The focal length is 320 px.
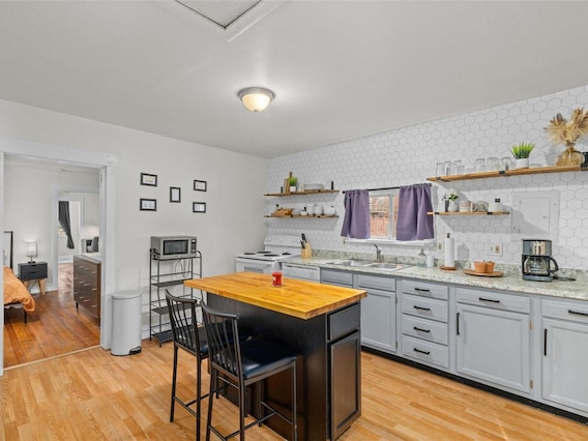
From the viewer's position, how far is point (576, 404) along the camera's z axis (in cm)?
235

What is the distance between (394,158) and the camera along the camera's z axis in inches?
158

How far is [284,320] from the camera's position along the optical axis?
2.17 m

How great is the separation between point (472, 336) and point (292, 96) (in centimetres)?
265

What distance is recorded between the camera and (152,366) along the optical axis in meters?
3.20

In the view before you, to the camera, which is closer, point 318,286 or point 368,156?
point 318,286

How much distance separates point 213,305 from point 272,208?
306 centimetres

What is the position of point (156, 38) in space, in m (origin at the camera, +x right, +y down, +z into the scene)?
(-0.86, -1.14, 2.01)

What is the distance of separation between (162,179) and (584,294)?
4.36 m

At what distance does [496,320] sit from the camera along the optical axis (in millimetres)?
2686

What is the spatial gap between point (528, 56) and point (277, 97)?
1900 millimetres

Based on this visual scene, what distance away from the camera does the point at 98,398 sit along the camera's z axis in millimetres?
2605

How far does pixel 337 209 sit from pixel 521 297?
8.14 feet

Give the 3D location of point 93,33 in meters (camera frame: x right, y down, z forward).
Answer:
(-1.23, -1.15, 1.95)

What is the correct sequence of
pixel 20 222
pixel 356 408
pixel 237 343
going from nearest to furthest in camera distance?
pixel 237 343 < pixel 356 408 < pixel 20 222

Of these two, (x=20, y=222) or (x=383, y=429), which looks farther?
(x=20, y=222)

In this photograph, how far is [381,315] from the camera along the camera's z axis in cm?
341

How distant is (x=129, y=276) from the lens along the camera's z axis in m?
3.90

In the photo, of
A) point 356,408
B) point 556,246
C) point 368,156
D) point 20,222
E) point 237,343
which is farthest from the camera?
point 20,222

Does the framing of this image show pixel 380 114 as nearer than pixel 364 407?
No

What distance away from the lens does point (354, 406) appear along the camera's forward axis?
2216 mm

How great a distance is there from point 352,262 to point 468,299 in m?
1.52

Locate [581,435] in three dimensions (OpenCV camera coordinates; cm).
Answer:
(196, 147, 223)
